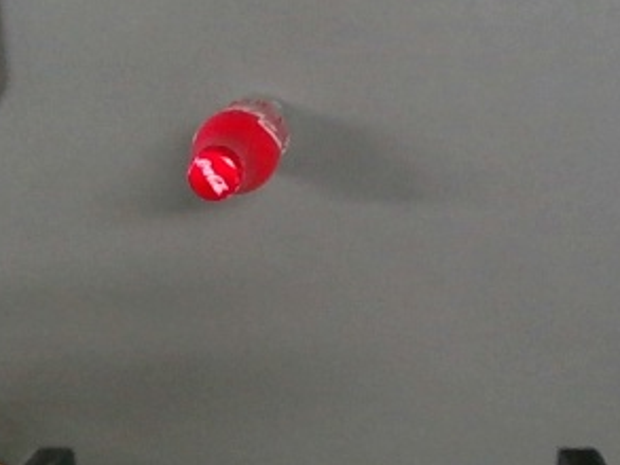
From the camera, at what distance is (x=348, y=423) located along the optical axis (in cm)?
67.1

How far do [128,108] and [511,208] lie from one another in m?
0.299

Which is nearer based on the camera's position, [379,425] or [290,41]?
[290,41]

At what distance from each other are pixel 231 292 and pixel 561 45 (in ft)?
1.030

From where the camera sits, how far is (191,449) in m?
0.682

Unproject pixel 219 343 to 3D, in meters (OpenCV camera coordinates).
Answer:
(-0.071, 0.087, 0.657)

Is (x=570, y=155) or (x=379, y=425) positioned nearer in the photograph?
(x=570, y=155)

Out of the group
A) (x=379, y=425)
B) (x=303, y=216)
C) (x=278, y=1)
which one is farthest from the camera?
(x=379, y=425)

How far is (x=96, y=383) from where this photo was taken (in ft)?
2.196

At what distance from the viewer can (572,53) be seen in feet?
1.928

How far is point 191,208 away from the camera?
0.629m

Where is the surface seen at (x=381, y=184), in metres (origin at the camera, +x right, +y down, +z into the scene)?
(0.055, -0.037, 0.619)

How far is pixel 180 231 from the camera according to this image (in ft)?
2.079

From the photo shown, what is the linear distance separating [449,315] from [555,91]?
0.192 meters

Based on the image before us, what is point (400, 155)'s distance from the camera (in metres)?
0.612

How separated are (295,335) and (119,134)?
8.10 inches

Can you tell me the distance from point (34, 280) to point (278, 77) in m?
0.247

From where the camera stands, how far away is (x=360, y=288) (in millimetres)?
641

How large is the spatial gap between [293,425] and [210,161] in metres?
0.311

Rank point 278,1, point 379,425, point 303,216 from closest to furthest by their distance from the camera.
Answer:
1. point 278,1
2. point 303,216
3. point 379,425

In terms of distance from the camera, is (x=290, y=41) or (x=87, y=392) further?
(x=87, y=392)

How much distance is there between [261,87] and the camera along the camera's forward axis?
1.978ft

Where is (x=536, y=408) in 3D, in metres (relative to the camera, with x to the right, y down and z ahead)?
(0.185, 0.143, 0.662)
